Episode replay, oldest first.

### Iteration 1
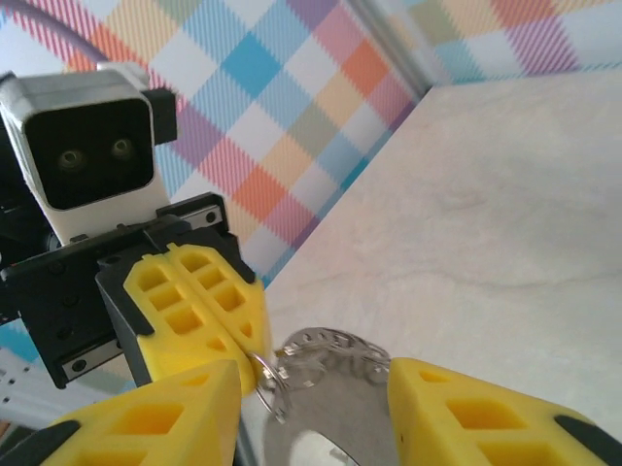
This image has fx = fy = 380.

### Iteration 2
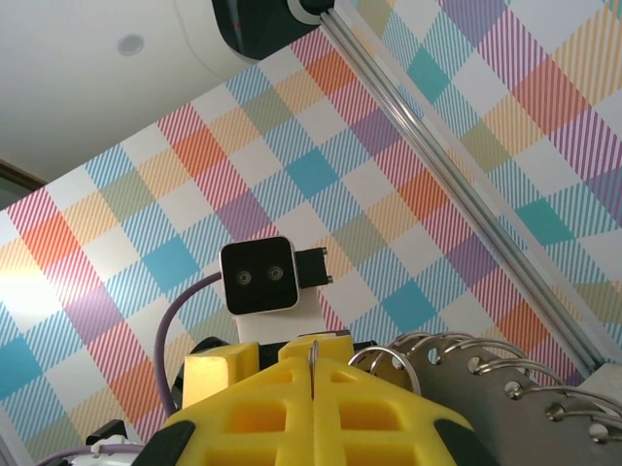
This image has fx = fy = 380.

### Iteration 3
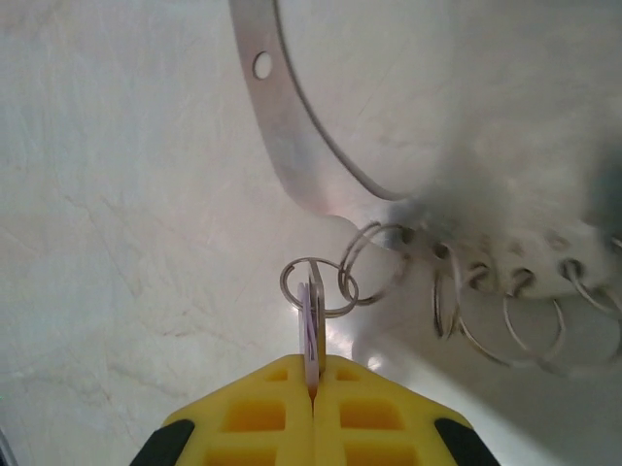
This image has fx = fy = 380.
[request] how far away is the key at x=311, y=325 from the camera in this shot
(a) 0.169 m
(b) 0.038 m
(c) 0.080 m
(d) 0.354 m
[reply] (c) 0.080 m
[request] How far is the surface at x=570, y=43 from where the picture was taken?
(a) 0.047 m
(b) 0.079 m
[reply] (b) 0.079 m
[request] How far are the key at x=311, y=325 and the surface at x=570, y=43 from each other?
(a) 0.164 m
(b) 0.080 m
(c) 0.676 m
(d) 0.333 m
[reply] (b) 0.080 m
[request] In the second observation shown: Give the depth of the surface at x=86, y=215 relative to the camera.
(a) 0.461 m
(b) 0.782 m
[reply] (b) 0.782 m
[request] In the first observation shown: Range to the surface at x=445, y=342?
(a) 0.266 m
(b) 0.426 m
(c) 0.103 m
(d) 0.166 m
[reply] (b) 0.426 m
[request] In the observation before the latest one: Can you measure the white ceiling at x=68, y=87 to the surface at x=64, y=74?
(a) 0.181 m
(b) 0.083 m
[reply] (b) 0.083 m
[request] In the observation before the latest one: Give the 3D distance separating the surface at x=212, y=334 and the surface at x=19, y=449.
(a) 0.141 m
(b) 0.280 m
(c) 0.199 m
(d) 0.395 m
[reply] (d) 0.395 m
